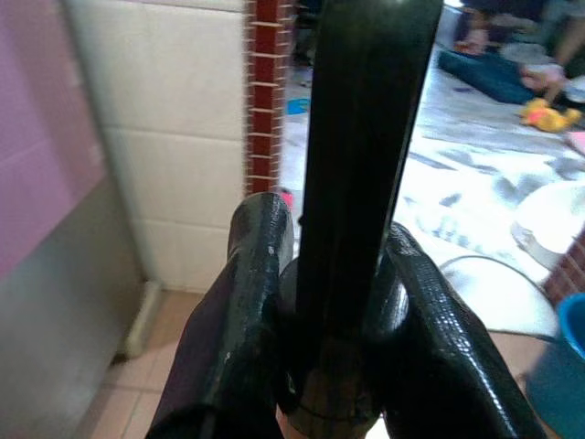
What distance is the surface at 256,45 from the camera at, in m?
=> about 0.643 meters
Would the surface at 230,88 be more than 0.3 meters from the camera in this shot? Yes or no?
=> yes
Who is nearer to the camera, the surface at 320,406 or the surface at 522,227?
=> the surface at 320,406
